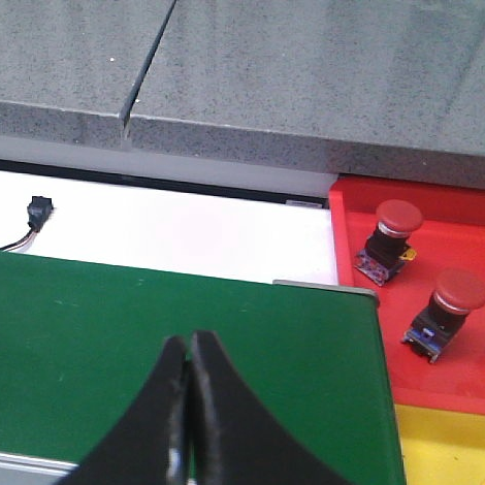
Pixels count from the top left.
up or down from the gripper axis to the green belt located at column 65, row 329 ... down
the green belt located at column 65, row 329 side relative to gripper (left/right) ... left
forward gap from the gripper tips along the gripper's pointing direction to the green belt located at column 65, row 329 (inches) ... 8.1
